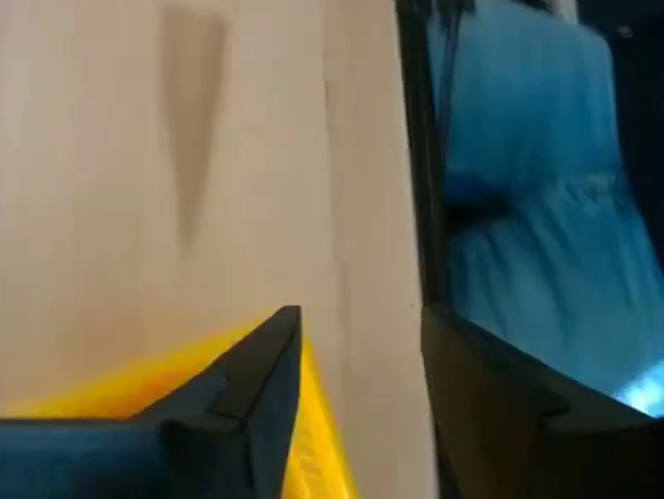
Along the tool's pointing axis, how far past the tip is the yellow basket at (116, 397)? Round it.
About 4 cm.
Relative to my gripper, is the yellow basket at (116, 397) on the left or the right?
For the yellow basket at (116, 397), it's left.
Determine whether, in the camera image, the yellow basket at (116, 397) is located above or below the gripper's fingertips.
The yellow basket at (116, 397) appears below the gripper's fingertips in the camera image.
